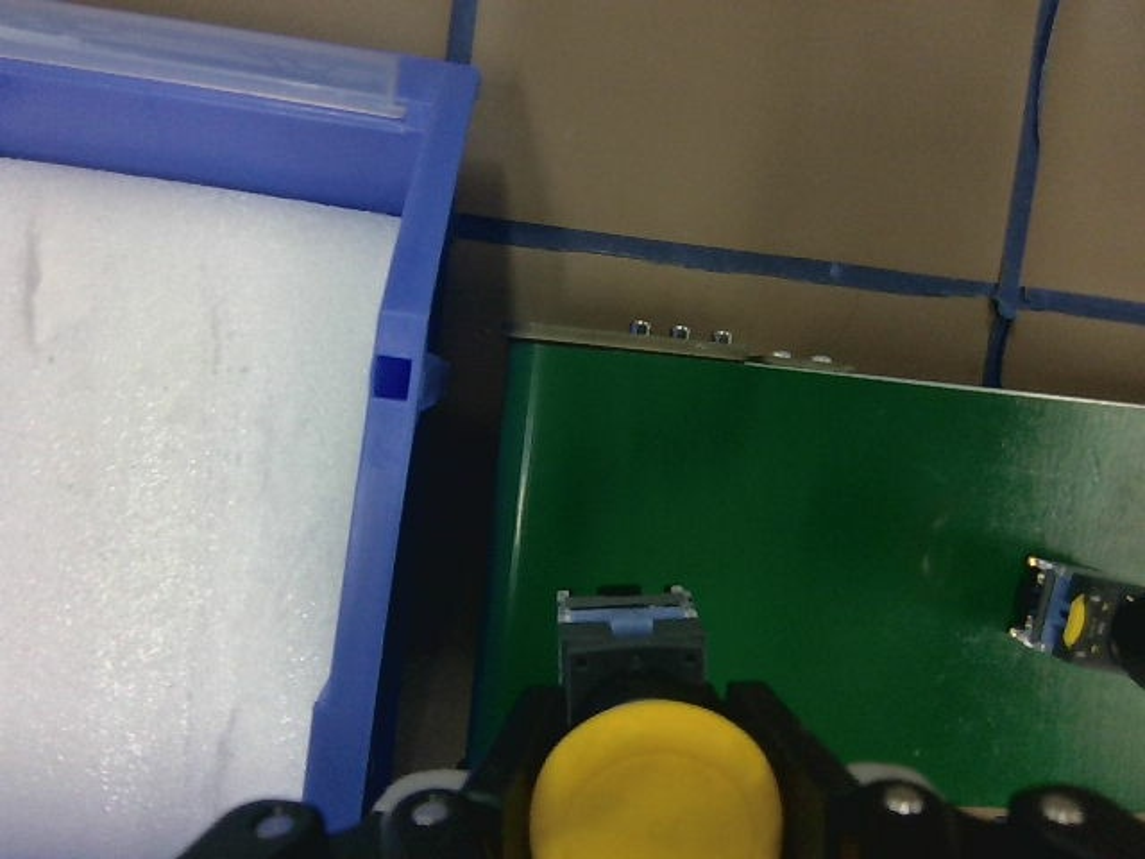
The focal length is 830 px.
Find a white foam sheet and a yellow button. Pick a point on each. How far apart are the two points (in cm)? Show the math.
White foam sheet: pixel (188, 326), depth ≈ 29.3 cm
Yellow button: pixel (657, 779), depth ≈ 13.0 cm
Gap in the image plane ≈ 17.6 cm
Depth gap = 29.3 − 13.0 = 16.3 cm
Distance = √(gap in the image plane² + depth gap²) = √(17.6² + 16.3²) = 24.0 cm
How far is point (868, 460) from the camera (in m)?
0.275
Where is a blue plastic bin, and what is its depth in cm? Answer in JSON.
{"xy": [104, 90], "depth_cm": 24.6}
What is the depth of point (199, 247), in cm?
29.4
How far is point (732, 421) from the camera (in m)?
0.270
